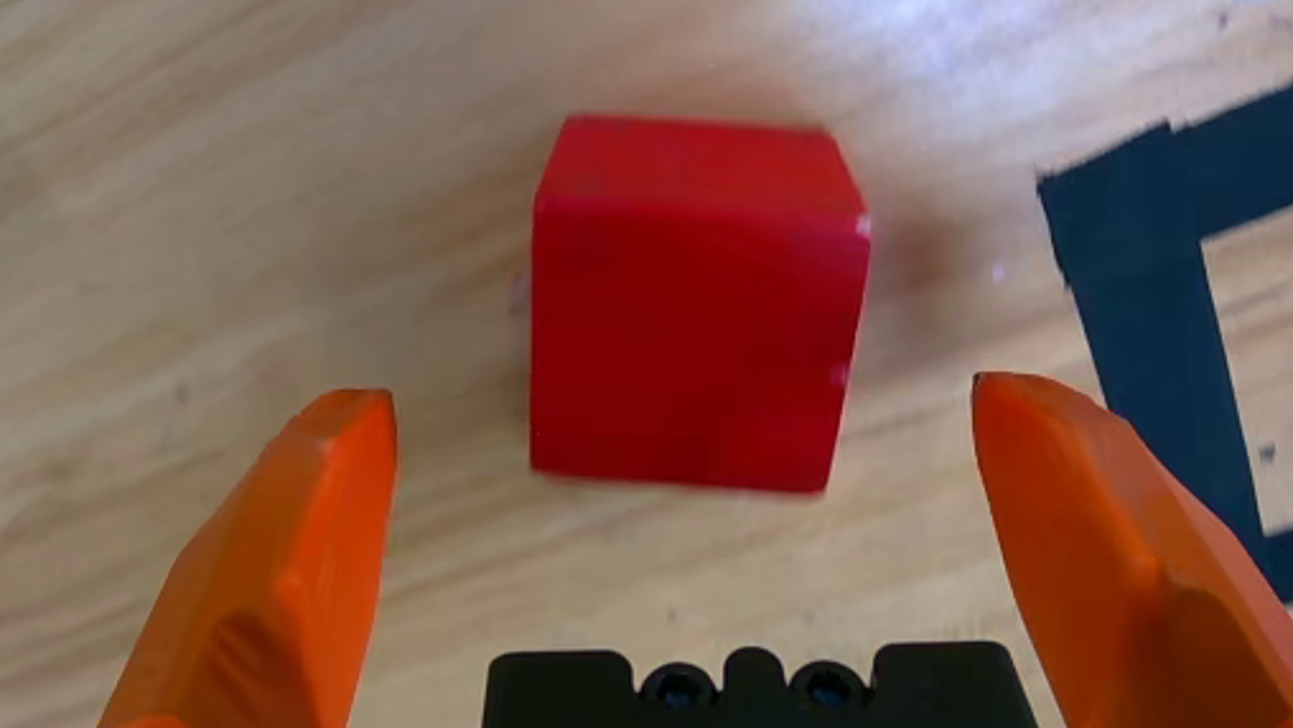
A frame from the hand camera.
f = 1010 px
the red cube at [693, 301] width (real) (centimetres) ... 4.0
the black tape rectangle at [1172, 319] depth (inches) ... 6.4
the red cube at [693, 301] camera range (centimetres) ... 12.1
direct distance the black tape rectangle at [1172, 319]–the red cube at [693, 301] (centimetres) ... 9.1
